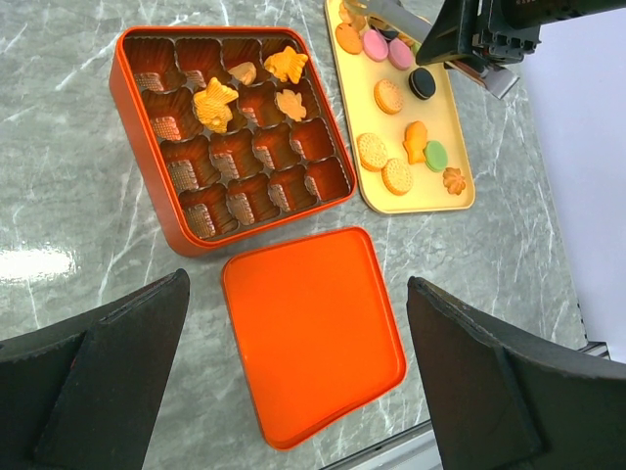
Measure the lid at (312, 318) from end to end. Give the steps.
Real size: about 18.6 cm
Opposite edges: (291, 241), (339, 417)
Size in the image = sqrt((339 - 291)^2 + (417 - 241)^2) = 182 px
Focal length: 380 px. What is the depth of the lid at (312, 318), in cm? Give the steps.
Distance = focal length * real size / size in the image = 380 * 18.6 / 182 = 38.8 cm
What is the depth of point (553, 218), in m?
0.716
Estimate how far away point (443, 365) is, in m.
0.109
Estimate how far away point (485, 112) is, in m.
0.661
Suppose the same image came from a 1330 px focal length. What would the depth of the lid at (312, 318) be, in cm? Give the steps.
Distance = focal length * real size / size in the image = 1330 * 18.6 / 182 = 135.9 cm
